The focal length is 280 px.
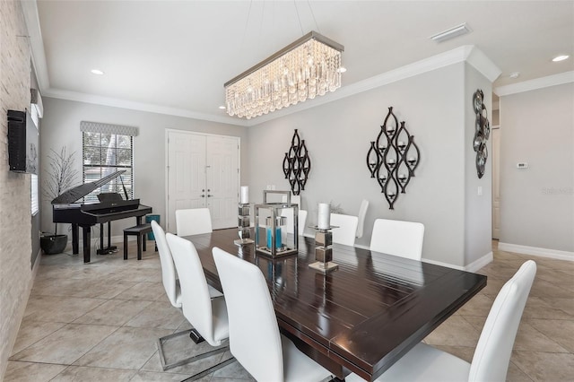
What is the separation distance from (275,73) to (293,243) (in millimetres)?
1667

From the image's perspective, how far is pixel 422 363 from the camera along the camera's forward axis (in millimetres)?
1230

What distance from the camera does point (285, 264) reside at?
1.89m

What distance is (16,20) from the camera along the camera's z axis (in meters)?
2.20

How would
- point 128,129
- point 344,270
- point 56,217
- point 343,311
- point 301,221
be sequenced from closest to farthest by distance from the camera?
point 343,311, point 344,270, point 301,221, point 56,217, point 128,129

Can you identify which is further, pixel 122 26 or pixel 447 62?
pixel 447 62

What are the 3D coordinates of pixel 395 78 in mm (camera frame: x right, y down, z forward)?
(1595, -1648, 4082)

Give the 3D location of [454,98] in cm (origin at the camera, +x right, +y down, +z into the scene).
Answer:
(211, -117, 352)

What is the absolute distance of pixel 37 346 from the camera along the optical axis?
2.11m

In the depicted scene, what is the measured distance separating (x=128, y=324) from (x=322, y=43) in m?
2.96

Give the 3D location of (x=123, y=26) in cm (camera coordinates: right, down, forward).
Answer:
(-169, -170, 288)

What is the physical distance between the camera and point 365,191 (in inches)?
179

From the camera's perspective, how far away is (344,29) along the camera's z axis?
2.94 meters

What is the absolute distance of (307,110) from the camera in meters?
5.61

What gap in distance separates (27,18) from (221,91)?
2.65 metres

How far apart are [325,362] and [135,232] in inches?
162

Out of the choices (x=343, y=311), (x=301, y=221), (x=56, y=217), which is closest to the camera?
(x=343, y=311)

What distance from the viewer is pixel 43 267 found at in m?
3.88

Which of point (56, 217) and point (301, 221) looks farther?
point (56, 217)

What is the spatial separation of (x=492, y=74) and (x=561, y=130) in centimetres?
149

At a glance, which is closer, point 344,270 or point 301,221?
point 344,270

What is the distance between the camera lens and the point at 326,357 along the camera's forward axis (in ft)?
3.41

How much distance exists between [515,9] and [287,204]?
2822mm
